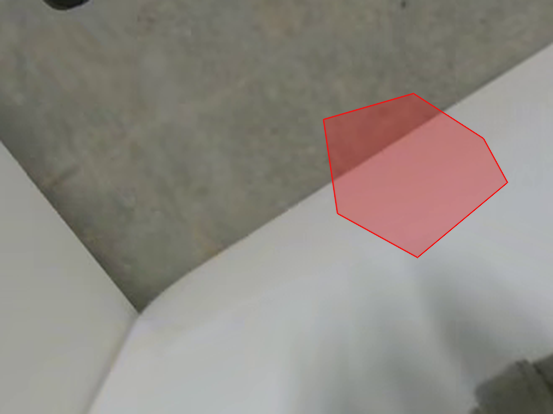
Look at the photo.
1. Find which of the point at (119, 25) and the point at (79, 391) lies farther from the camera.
the point at (119, 25)
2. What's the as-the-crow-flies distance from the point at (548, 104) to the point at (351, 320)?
about 21.6 cm
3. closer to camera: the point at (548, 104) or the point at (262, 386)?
the point at (262, 386)
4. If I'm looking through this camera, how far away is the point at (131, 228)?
about 62.5 cm
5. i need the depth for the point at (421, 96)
about 57.8 cm
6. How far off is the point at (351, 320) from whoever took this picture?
about 33.1 cm
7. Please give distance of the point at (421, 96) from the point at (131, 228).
about 29.2 cm
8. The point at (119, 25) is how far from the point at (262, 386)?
about 36.4 cm
